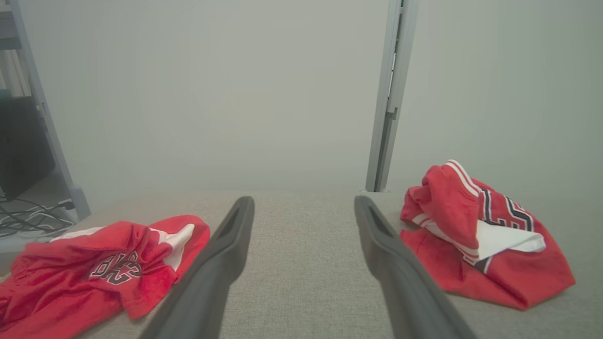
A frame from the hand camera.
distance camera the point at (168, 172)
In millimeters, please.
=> 776 millimeters
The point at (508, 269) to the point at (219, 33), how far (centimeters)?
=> 73.8 centimeters
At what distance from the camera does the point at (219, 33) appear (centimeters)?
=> 65.2 centimeters
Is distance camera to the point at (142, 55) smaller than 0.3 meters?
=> no
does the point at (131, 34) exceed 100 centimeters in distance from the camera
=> no
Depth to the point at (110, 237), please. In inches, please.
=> 9.3 inches
